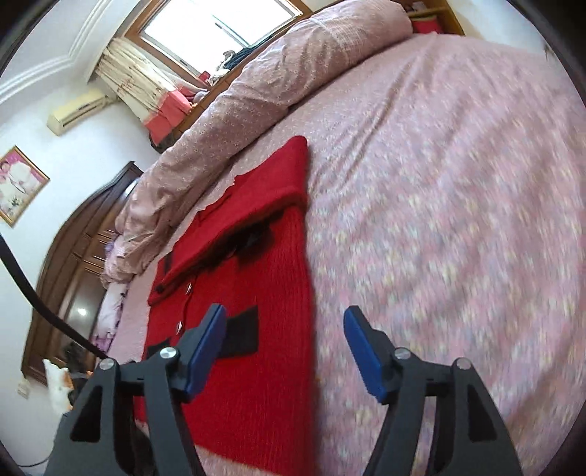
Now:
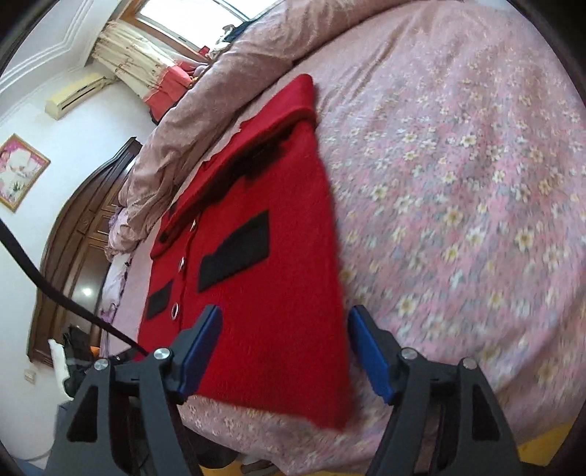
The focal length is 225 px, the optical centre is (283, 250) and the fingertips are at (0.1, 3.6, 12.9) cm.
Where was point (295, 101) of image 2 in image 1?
[287, 177]
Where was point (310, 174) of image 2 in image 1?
[295, 278]
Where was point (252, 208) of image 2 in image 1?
[242, 297]
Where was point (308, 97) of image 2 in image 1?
[299, 173]
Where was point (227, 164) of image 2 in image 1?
[220, 238]
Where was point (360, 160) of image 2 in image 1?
[343, 276]
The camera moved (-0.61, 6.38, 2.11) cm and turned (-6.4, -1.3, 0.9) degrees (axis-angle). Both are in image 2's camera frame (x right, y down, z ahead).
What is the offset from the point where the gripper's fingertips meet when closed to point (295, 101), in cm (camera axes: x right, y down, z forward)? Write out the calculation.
In image 1: (287, 177)
Lens distortion: too large to triangulate
Estimated depth ≈ 22.7 cm
Right of the camera ≈ 1.5 cm
Down from the camera ≈ -18.0 cm
From the fingertips = (right, down, depth) − fingertips = (1.5, -18.0, 22.7) − (0.1, 3.6, 12.9) = (1.4, -21.6, 9.8) cm
If I closed now, would that point be between the fingertips? no
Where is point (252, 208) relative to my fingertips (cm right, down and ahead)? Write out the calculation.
In image 1: (242, 297)
Lens distortion: small
With the camera's turn undone = (242, 297) rotated by (6.4, 1.3, -0.9) degrees = (248, 272)
Shift in y = 272 − 208 = 64 px
Pixels from centre = 272 − 250 = 22 px
Depth = (focal length × move down − pixels from centre × move ahead) ÷ shift = (225 × 6.38 − 22 × 2.11) ÷ 64 = (1435.5 − 46.42) ÷ 64 = 1389.08 ÷ 64 = 21.7 cm
Right of the camera = (x − centre x) × depth ÷ focal length = (252 − 283) × 21.7 ÷ 225 = -3.0 cm
Down from the camera = (y − centre y) × depth ÷ focal length = (208 − 250) × 21.7 ÷ 225 = -4.1 cm
From the fingertips = (right, down, depth) − fingertips = (-3.0, -4.1, 21.7) − (0.1, 3.6, 12.9) = (-3.1, -7.7, 8.8) cm
If I closed now, would that point be between the fingertips? no
